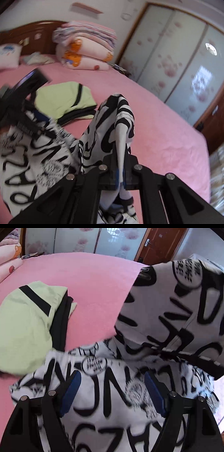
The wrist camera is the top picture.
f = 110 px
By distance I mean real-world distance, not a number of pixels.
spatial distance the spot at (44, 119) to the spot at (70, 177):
21cm.
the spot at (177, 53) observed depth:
141cm.
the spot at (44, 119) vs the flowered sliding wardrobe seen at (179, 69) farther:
The flowered sliding wardrobe seen at (179, 69).
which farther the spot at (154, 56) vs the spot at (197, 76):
The spot at (154, 56).
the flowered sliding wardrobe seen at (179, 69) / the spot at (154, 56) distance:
54cm.
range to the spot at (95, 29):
85cm.
